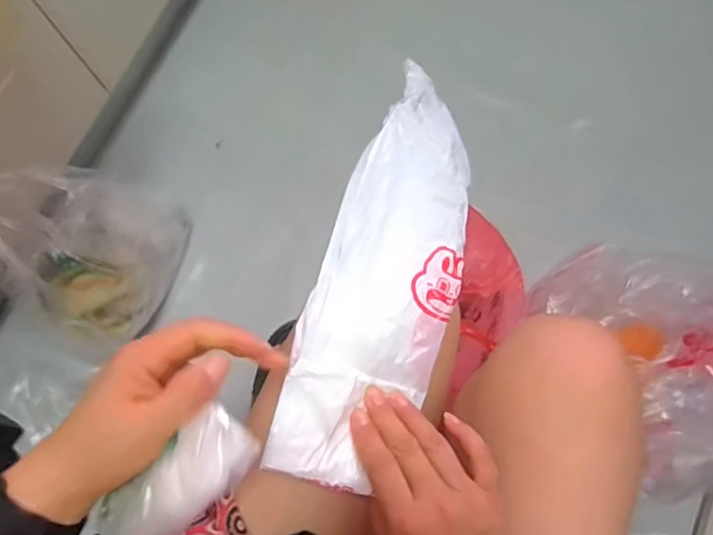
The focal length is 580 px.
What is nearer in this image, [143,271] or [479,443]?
[479,443]

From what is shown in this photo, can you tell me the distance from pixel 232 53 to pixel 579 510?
2.878 feet

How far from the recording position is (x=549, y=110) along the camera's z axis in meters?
1.053

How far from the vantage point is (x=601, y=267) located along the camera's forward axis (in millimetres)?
779

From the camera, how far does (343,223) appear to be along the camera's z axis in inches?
17.46

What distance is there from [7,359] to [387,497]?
0.751m

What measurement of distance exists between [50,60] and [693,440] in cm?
94.8

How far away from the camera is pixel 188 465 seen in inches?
12.39

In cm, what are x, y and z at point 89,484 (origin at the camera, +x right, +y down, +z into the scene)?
(-15.5, 12.6, 33.6)

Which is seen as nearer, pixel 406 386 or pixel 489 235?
pixel 406 386

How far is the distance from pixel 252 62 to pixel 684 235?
0.784 metres

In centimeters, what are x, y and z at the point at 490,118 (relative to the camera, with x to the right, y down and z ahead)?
(24.1, -26.9, 104.3)

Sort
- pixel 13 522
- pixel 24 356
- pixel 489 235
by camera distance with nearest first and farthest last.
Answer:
pixel 13 522 < pixel 489 235 < pixel 24 356

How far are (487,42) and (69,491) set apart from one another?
945mm

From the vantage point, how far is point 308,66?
3.267ft

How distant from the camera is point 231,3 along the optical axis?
0.986 metres

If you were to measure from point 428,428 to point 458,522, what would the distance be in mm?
64

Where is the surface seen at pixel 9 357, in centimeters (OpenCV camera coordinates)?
(-53.0, 13.8, 88.7)

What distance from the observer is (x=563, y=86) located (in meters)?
1.046

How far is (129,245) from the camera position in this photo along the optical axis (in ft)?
2.656

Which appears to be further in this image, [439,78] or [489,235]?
[439,78]

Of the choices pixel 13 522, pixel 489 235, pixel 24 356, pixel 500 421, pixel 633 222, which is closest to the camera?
pixel 13 522

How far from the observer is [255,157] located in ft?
3.318
